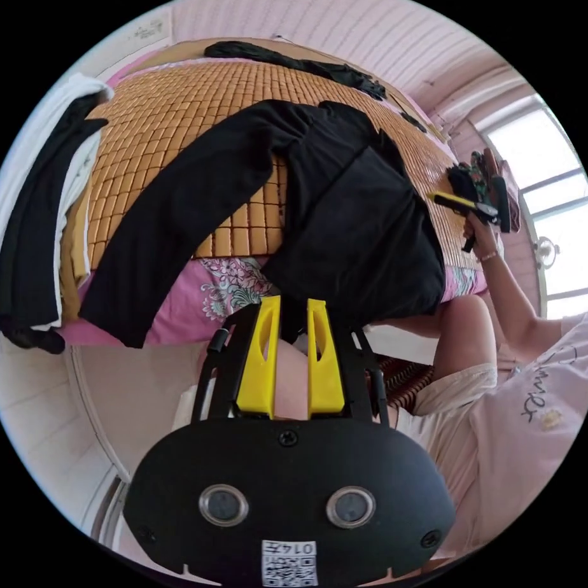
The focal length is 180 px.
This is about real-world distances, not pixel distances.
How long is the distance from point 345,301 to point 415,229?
0.33 m

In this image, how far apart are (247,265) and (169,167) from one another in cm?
24.2

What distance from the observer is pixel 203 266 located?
25.1 cm

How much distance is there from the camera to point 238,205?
0.885 ft

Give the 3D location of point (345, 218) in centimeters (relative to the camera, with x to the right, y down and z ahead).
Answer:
(10.4, -15.3, 33.7)

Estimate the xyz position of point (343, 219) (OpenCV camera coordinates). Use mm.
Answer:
(99, -150, 334)

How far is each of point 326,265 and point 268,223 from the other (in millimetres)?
123

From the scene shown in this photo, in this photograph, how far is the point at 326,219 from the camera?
0.32 meters

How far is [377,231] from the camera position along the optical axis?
0.37m

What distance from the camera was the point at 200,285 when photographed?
24.9 centimetres

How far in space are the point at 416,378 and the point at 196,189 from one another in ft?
2.38

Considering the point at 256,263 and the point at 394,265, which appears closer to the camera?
the point at 256,263

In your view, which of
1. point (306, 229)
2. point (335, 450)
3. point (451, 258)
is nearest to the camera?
point (335, 450)

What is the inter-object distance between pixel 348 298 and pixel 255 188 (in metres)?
0.27

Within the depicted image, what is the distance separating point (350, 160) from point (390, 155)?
9.25 inches

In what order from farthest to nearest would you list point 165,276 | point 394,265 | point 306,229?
point 394,265 → point 306,229 → point 165,276

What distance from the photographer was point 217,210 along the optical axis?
0.25 meters

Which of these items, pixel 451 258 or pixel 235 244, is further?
pixel 451 258

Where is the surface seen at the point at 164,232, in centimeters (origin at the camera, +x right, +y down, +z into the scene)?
(-20.0, -9.6, 22.5)

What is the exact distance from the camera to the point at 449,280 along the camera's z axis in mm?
492

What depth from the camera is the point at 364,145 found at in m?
0.41

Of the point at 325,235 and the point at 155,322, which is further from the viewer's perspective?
the point at 325,235

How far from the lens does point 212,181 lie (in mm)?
251
